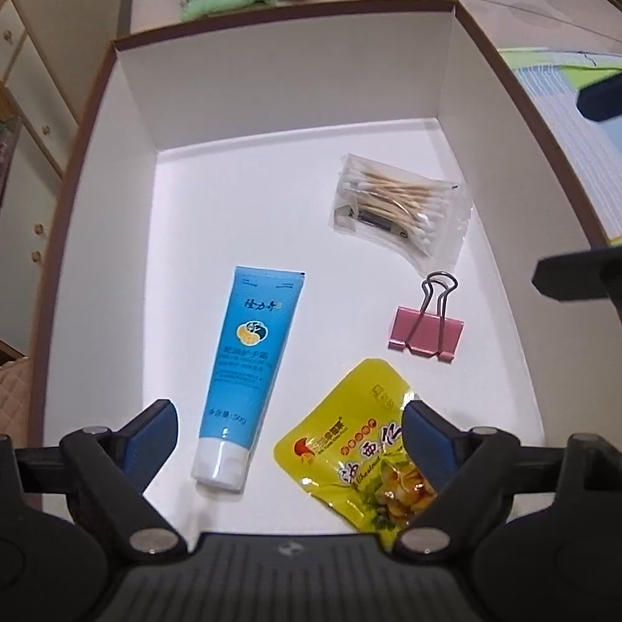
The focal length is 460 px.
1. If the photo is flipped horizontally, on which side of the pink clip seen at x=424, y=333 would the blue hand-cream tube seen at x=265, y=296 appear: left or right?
right
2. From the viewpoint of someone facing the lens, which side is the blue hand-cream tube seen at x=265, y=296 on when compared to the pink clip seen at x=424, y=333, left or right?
right
